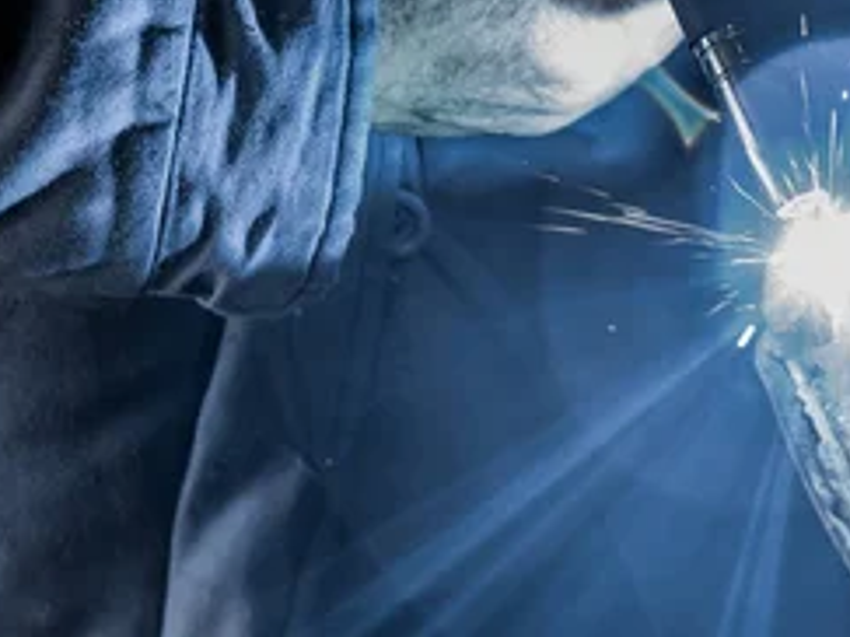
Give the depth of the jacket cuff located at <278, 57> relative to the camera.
Maybe 80.9 cm.
